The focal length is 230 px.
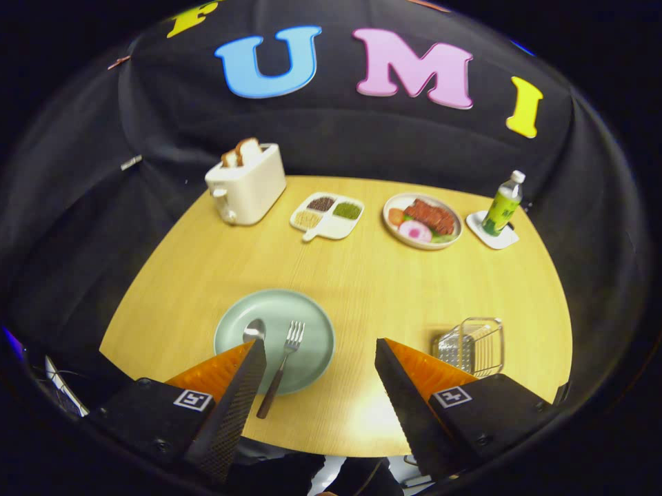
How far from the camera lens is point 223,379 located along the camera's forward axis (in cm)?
8.3

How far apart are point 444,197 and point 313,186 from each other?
435 mm

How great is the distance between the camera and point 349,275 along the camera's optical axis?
0.444 m

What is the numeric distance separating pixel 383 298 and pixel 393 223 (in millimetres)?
231

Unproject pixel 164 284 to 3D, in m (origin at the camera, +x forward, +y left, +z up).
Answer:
(0.428, 0.397, -0.095)

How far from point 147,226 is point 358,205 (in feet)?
3.045

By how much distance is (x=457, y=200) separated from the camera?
2.122 ft

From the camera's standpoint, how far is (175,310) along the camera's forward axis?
1.245ft

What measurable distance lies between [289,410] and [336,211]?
1.693 ft

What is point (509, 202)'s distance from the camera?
0.397 meters

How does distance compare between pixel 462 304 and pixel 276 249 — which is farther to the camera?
pixel 276 249

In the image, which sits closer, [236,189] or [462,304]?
[462,304]

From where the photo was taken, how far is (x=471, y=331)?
0.304 m

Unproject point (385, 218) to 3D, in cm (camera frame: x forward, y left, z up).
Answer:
(53.3, -13.1, 8.4)

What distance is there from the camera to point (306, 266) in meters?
0.465

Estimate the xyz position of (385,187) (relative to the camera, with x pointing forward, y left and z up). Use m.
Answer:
(0.709, -0.179, 0.229)

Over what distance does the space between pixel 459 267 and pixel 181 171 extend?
1112 millimetres

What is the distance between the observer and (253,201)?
1.736 ft

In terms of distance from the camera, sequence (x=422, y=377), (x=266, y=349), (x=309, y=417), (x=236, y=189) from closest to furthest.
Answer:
(x=422, y=377) < (x=309, y=417) < (x=266, y=349) < (x=236, y=189)

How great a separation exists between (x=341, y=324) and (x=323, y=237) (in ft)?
0.806

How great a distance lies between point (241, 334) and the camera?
342 millimetres

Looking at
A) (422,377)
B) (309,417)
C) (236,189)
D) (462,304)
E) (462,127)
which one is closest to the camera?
(422,377)

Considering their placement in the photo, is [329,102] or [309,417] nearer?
[309,417]
